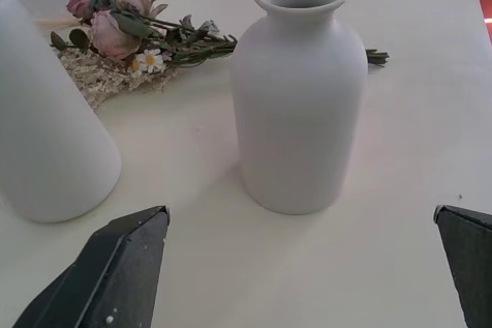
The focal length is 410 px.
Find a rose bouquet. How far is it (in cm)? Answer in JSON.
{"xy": [133, 35], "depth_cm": 32.1}
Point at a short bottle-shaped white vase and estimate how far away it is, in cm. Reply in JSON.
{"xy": [299, 97], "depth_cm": 19.9}
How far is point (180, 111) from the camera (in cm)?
34.1
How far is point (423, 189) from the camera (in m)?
0.279
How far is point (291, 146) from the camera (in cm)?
22.1
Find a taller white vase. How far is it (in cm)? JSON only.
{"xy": [14, 97], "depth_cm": 21.0}
